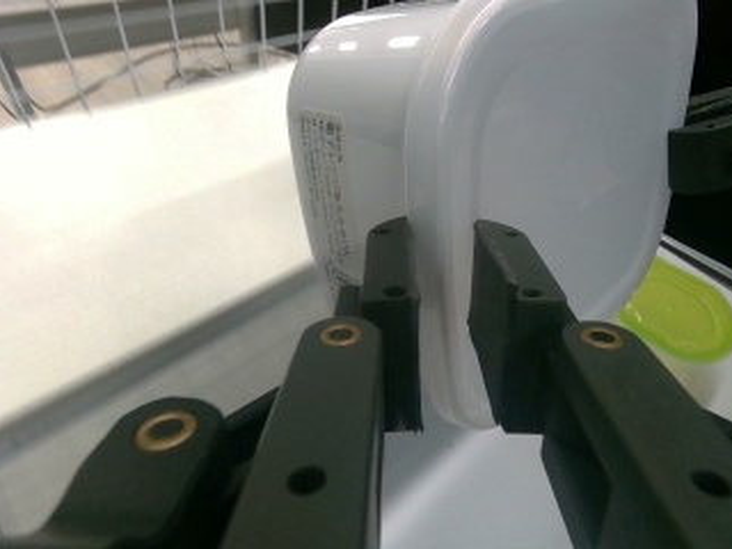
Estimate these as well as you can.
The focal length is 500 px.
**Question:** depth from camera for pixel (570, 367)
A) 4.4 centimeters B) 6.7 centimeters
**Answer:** B)

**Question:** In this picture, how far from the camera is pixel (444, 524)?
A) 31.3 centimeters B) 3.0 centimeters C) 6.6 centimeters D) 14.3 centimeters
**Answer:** A)

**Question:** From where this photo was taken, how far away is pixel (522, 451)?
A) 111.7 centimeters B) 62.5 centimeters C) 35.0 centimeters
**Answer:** C)

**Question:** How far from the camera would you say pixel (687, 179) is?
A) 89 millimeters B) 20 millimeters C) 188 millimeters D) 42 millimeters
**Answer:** C)

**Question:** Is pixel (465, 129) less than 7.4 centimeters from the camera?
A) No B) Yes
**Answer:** A)

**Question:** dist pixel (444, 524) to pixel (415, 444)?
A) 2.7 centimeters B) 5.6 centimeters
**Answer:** B)

